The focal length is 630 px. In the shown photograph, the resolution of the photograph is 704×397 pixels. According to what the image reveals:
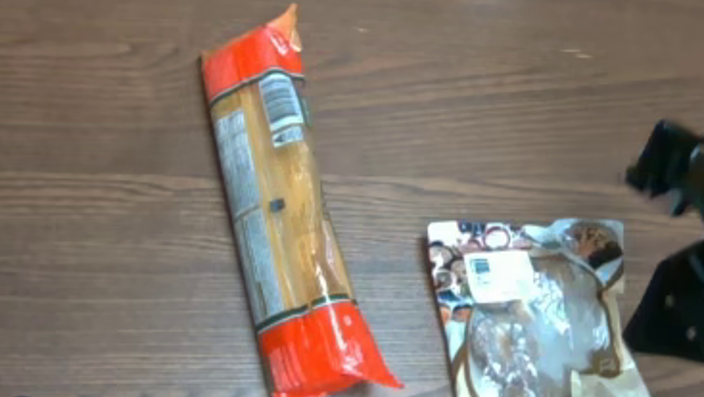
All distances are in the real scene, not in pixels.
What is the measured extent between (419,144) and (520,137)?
0.311ft

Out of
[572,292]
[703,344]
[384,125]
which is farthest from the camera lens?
[384,125]

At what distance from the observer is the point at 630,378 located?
0.466 m

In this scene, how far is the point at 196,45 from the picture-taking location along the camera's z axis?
0.532 m

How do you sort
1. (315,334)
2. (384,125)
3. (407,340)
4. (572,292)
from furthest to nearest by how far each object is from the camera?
1. (384,125)
2. (572,292)
3. (407,340)
4. (315,334)

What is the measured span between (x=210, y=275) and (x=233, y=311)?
1.25 inches

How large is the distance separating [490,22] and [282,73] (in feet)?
0.787

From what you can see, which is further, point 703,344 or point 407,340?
point 407,340

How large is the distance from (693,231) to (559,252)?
135 millimetres

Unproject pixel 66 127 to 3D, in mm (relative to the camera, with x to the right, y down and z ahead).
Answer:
(-218, -54, 480)

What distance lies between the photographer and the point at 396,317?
0.458 meters

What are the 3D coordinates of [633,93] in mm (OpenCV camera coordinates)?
(270, -101, 591)

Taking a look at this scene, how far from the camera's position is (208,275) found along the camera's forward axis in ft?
1.474

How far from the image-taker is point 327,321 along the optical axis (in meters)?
0.394

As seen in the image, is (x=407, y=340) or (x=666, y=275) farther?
(x=407, y=340)

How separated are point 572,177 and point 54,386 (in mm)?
431

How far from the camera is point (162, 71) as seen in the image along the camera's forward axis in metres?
0.515

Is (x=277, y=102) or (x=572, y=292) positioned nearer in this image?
(x=277, y=102)

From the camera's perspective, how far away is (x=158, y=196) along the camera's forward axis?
0.469 meters

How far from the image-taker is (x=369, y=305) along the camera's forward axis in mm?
459

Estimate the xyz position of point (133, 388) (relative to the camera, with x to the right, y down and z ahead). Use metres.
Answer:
(-0.144, 0.125, 0.410)

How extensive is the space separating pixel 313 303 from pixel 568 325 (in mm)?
209

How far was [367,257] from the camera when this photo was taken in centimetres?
47.5
